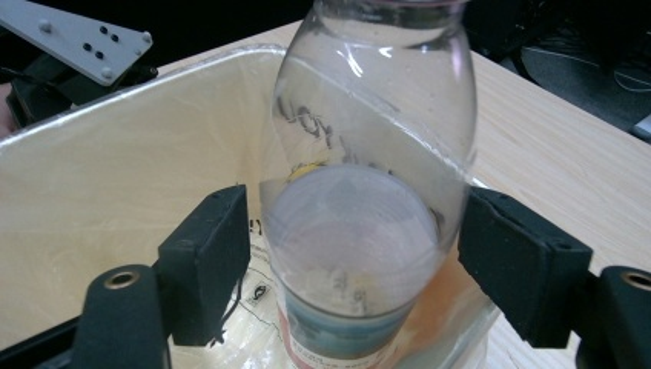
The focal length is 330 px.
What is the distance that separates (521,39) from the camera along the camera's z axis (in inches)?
62.57

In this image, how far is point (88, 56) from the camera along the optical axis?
0.200 metres

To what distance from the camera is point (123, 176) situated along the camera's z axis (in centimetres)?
16.6

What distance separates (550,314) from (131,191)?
18.3cm

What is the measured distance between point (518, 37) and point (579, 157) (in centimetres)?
157.9

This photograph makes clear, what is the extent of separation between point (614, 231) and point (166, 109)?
35.5cm

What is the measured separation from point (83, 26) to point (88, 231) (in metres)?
0.129

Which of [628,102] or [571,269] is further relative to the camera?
[628,102]

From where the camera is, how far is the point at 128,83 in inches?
10.40

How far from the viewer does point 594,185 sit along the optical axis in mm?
314

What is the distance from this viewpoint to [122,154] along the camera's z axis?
159mm

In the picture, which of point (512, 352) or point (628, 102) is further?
point (628, 102)

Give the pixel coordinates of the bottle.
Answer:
(369, 154)

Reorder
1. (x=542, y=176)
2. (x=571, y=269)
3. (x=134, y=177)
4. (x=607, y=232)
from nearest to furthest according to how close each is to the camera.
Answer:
(x=571, y=269), (x=134, y=177), (x=607, y=232), (x=542, y=176)

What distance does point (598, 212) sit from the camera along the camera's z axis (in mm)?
295

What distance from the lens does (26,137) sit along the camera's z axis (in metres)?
0.128

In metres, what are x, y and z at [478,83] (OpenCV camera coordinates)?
(0.190, -0.124, 0.412)

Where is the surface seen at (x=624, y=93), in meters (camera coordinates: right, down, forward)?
(1.332, -0.405, 1.476)
